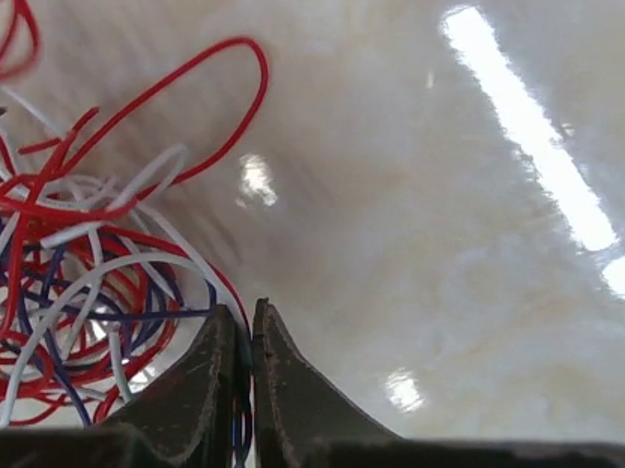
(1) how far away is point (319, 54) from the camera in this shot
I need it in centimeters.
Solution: Roughly 15.0 cm from the viewpoint.
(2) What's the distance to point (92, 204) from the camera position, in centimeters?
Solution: Roughly 15.6 cm from the viewpoint.
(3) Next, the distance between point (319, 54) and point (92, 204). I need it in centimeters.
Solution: Looks like 7.2 cm.
